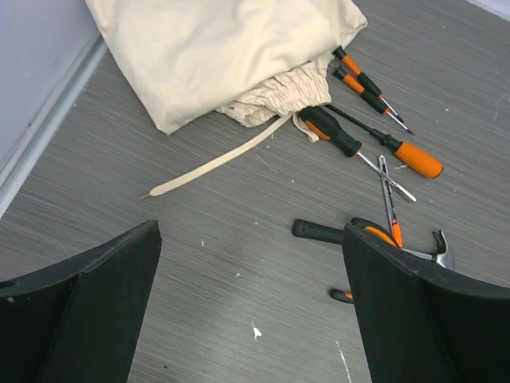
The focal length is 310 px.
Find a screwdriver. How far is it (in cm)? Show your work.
Position in the image: (319, 121)
Opposite edges: (304, 108), (413, 201)
Size in the image = √((413 − 304)² + (201 − 108)²) = 143 px
Actual size ≈ 19.0 cm
Distance from the camera = focal length × actual size ÷ size in the image = 310 × 19.0 ÷ 143 = 41.2 cm
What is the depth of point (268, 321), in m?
0.365
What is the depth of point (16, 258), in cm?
34.4
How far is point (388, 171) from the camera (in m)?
0.426
